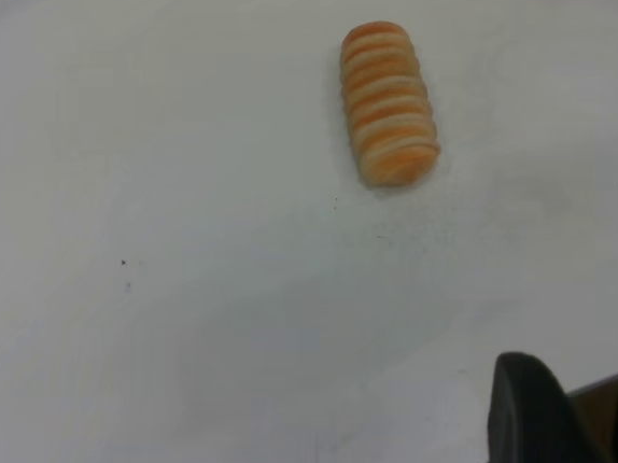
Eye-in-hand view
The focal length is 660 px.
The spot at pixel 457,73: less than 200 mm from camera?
no

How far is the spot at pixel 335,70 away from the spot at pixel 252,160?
11.0 cm

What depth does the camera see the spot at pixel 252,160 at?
53.3 cm

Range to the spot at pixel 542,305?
44.3 cm

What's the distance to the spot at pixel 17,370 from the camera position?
47.4 cm

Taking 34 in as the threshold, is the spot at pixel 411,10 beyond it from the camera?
no

